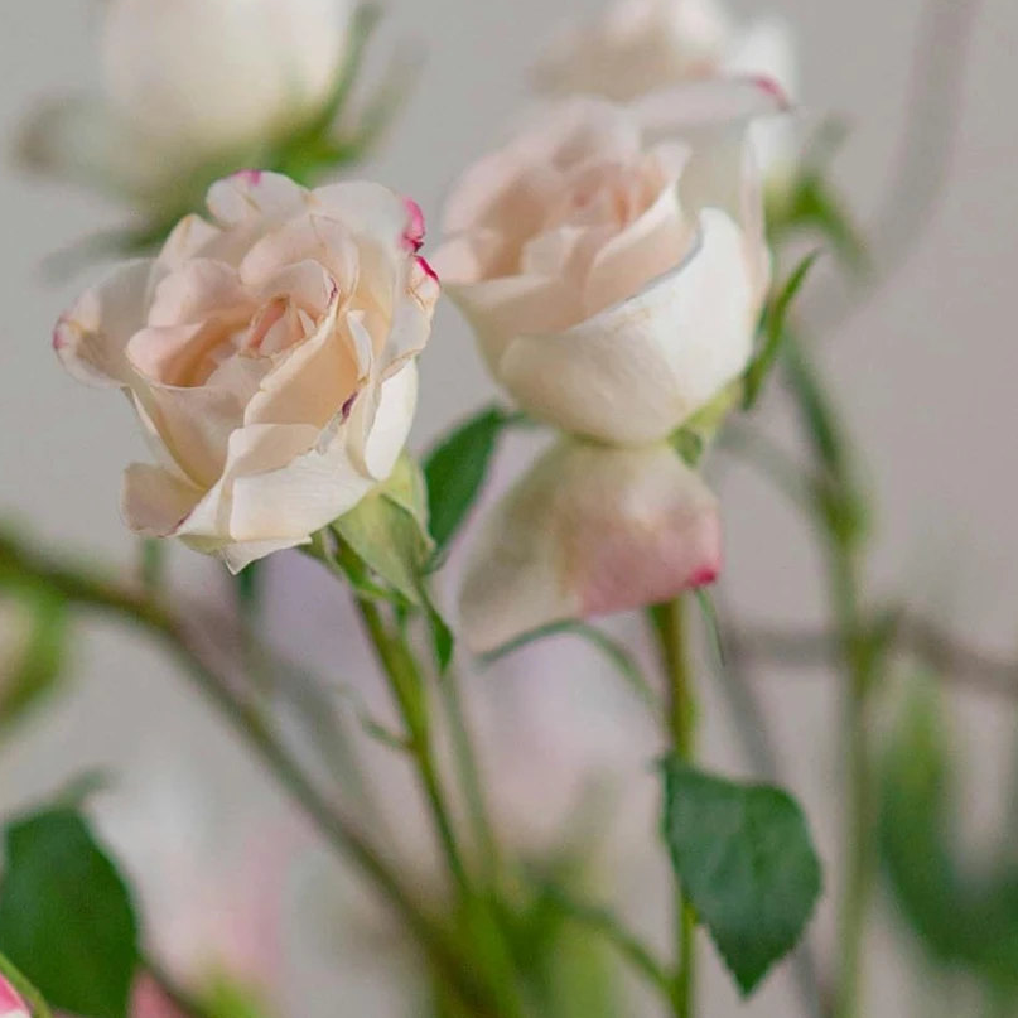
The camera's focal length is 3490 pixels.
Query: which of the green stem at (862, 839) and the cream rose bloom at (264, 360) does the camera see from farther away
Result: The green stem.
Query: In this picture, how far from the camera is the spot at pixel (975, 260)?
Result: 22.5 inches.
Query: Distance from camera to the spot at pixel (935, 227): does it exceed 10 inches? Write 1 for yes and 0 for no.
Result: 1
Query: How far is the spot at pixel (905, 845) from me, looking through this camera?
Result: 20.2 inches.
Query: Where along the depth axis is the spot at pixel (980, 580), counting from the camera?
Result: 22.8 inches.
